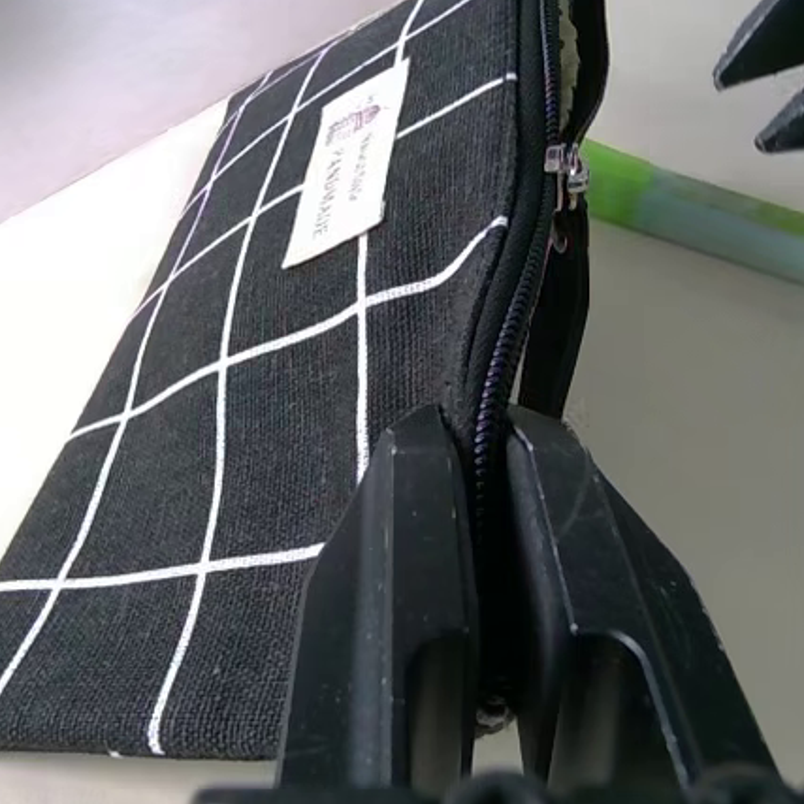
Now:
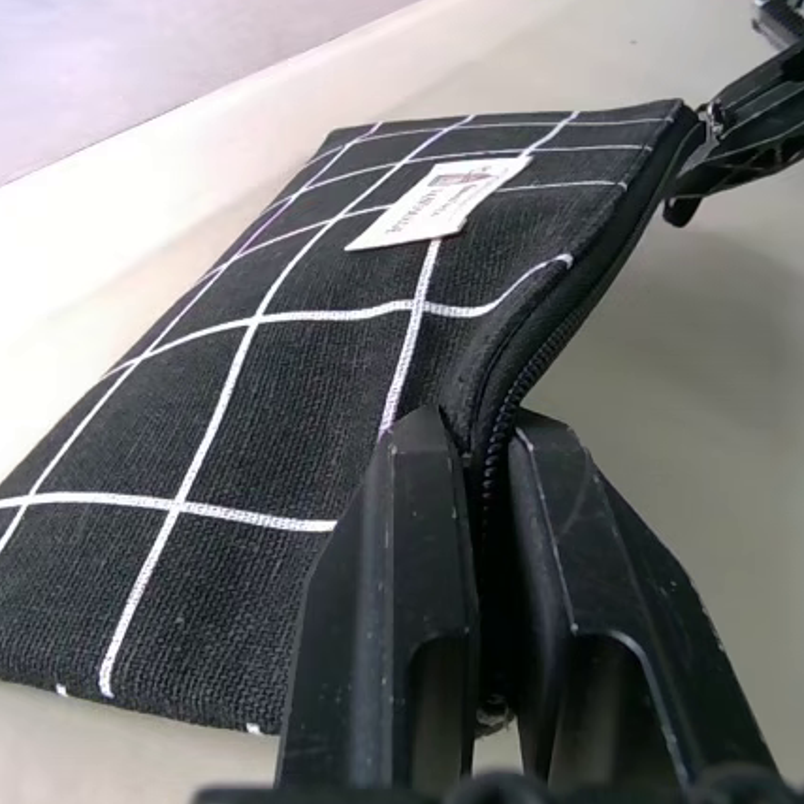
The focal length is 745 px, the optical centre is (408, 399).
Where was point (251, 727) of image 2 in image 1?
hidden
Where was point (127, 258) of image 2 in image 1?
hidden
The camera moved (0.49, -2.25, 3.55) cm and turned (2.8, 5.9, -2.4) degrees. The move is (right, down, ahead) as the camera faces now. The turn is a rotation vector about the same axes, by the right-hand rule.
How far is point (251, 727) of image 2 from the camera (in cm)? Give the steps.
Same point in image 1: hidden, so can't triangulate
Depth ≈ 10.5 cm
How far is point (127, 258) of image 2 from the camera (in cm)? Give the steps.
Same point in image 1: hidden, so can't triangulate
Depth ≈ 21.8 cm
